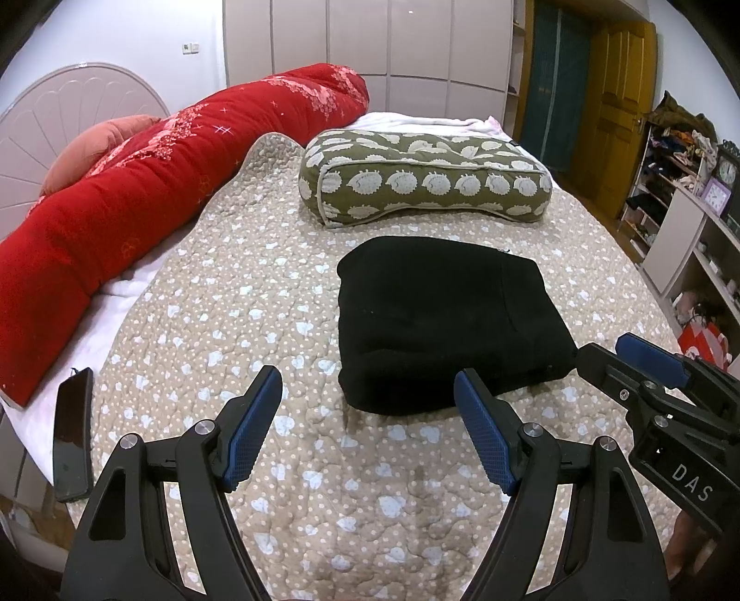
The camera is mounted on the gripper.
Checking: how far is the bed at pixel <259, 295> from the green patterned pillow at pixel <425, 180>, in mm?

~265 millimeters

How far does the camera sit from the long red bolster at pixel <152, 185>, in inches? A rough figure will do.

~12 inches

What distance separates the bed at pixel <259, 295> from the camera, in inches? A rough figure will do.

~12 inches

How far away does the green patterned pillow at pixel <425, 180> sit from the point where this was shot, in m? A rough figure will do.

~0.36 meters

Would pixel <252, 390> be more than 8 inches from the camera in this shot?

no

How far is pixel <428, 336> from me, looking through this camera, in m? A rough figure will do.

~0.20 meters

